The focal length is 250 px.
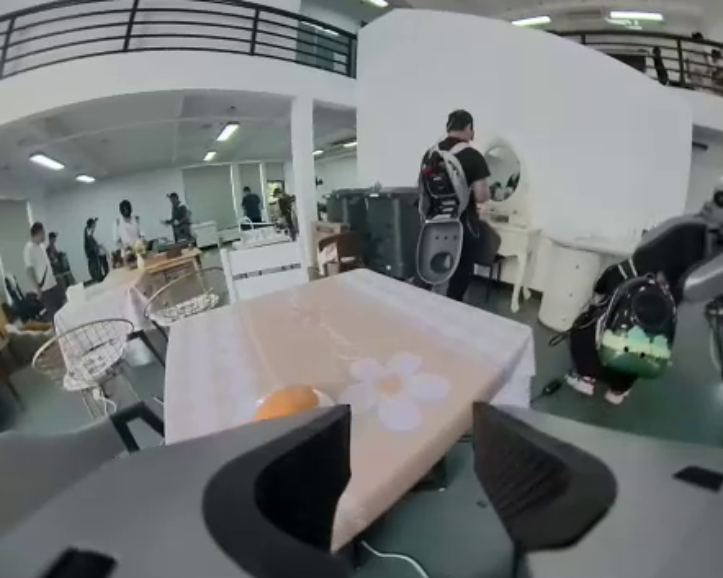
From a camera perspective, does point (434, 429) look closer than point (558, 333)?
Yes

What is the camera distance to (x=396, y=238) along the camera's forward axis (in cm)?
246.2

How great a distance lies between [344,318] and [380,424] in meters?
0.336

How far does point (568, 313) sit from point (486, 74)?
8.269 ft

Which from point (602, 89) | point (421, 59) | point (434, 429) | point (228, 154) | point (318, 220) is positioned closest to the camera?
point (434, 429)

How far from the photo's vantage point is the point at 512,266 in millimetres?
2268

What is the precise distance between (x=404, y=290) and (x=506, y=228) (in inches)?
66.38

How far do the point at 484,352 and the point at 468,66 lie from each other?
121.44 inches

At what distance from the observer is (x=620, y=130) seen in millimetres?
1115

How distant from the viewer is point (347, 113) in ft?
11.950

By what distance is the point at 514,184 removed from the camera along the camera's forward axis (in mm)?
2025

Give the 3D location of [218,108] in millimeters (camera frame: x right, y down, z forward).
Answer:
(-2329, -2694, 3195)

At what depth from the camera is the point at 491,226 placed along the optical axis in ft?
6.519

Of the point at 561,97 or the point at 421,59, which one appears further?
the point at 421,59

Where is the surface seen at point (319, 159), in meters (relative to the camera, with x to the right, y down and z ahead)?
(-1.187, -3.352, 6.146)

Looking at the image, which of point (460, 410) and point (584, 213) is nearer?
point (460, 410)

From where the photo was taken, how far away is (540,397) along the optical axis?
111.5 cm

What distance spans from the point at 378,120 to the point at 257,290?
317.8 cm

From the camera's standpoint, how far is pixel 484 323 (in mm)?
540

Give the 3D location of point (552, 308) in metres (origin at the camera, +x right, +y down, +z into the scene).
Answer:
(1.492, 0.164, 1.580)

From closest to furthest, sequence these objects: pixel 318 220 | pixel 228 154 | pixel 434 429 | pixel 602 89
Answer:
pixel 434 429 → pixel 602 89 → pixel 318 220 → pixel 228 154

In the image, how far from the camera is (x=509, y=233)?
74.17 inches

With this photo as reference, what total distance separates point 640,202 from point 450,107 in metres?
2.188
